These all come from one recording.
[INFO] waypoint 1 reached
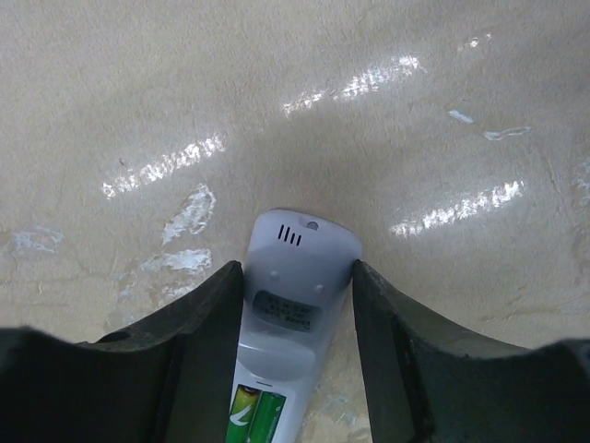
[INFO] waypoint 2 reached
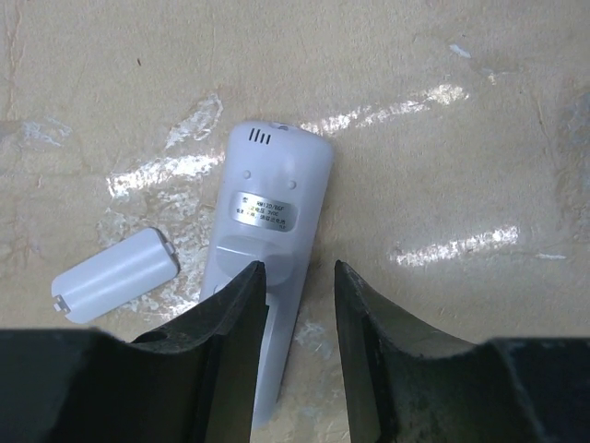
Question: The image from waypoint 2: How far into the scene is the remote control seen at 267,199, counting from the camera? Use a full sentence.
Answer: The remote control seen at 267,199 appears at a camera distance of 145 mm.

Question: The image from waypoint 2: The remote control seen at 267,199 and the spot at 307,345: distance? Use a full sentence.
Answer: The straight-line distance between the remote control seen at 267,199 and the spot at 307,345 is 79 mm.

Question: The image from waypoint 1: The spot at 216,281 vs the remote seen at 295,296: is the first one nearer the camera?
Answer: yes

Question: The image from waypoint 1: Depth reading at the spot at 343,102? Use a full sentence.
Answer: The scene depth at the spot at 343,102 is 142 mm.

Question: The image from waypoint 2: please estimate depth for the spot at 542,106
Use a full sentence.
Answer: The scene depth at the spot at 542,106 is 152 mm.

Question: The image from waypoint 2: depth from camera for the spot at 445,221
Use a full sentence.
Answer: The range from the camera to the spot at 445,221 is 163 mm.

